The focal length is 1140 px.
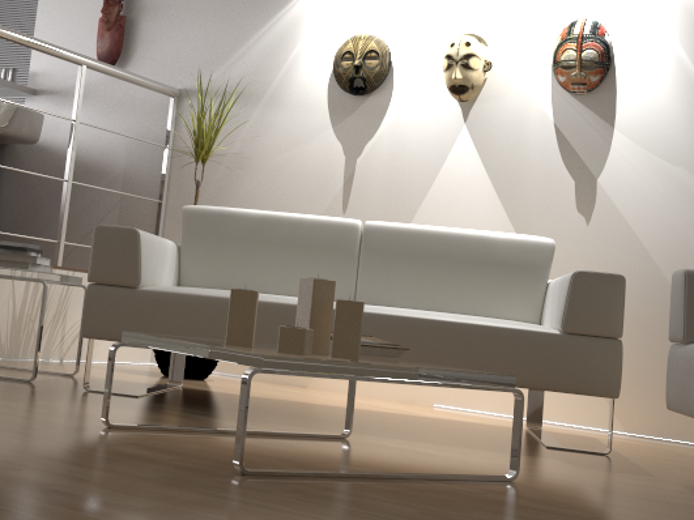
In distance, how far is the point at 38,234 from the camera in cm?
657

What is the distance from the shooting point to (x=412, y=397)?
5.35 metres

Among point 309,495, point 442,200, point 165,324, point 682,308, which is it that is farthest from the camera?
point 442,200

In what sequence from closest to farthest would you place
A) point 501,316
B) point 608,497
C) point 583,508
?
point 583,508 → point 608,497 → point 501,316

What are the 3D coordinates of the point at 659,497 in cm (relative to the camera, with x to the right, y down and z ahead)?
(74, 56, 292)

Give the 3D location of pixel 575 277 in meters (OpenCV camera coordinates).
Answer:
(0.72, 0.05, 3.78)

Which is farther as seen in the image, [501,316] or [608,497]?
[501,316]

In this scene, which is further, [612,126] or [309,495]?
[612,126]

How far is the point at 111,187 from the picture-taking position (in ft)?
20.8

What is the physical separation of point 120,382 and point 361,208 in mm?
1562

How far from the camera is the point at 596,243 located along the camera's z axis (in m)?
5.01

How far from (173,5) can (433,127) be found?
5.86 ft

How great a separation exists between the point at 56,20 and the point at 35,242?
1.35m

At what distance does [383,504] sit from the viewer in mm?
2255

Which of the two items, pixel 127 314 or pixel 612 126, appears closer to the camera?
pixel 127 314

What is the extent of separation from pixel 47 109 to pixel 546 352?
3.92m

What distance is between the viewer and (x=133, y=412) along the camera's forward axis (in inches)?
136

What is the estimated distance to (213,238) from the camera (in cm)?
450

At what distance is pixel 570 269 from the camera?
506 centimetres

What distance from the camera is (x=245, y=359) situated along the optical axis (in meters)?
2.50

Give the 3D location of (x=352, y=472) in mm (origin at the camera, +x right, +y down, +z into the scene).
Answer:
(7, 465, 2600)

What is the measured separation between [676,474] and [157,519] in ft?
6.90

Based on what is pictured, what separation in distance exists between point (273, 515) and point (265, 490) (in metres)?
0.26
